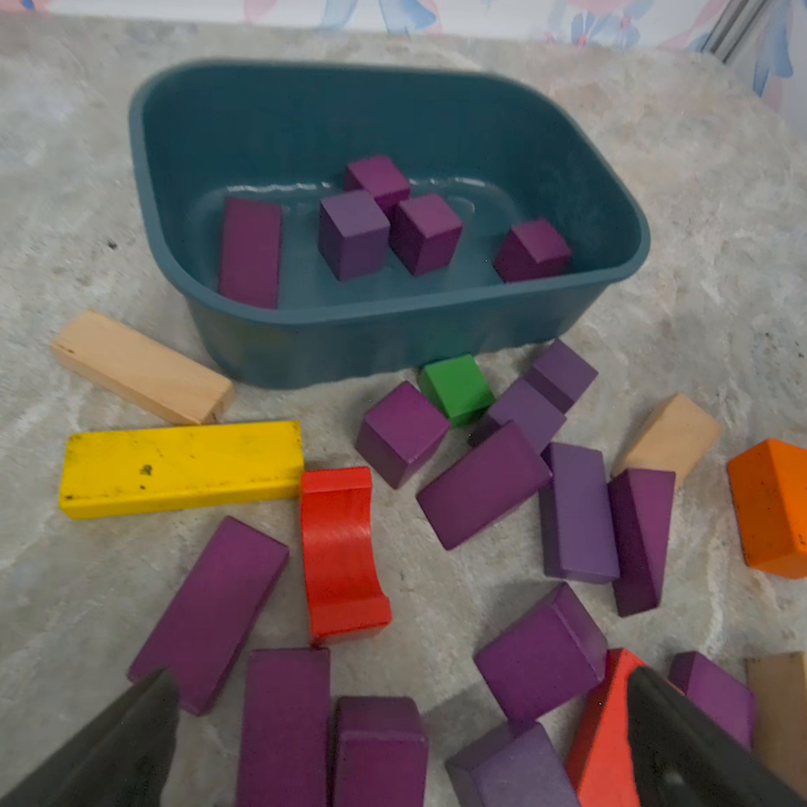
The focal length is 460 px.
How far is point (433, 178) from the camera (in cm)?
32.0
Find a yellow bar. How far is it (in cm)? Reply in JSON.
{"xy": [182, 469], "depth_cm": 18.5}
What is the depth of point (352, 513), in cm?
18.9
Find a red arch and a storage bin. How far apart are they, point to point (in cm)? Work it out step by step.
Red arch: pixel (341, 552), depth ≈ 18.7 cm
Storage bin: pixel (395, 336), depth ≈ 20.4 cm
Difference across the image ≈ 8.7 cm
Depth difference = 20.4 - 18.7 = 1.7 cm
Distance = √(difference across the image² + depth difference²) = √(8.7² + 1.7²) = 8.9 cm
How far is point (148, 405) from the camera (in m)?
0.20
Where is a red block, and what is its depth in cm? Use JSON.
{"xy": [600, 745], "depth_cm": 17.1}
